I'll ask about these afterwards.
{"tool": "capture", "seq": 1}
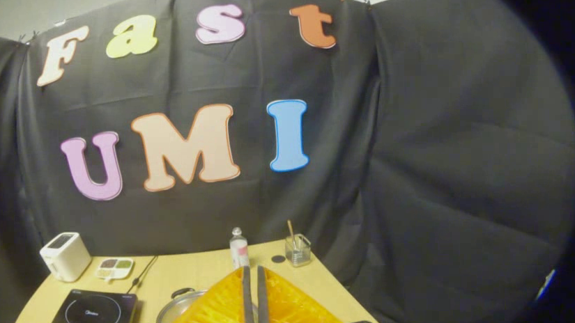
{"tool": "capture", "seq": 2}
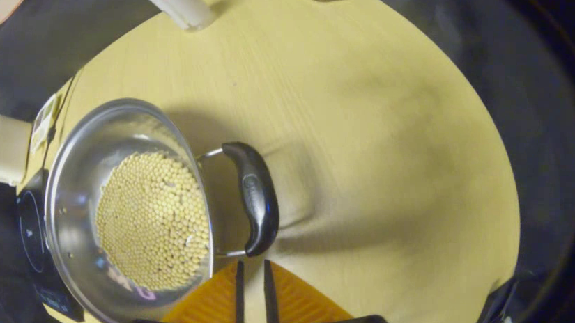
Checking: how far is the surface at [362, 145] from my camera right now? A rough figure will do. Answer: 0.20m.
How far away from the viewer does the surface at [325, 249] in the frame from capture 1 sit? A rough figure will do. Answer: 1.08m.
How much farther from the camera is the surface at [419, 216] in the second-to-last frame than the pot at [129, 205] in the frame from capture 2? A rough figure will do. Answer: 0.53m.
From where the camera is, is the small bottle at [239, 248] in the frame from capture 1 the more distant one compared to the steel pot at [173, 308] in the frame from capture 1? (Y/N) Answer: Y.
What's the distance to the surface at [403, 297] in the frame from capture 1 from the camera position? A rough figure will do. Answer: 0.74m.
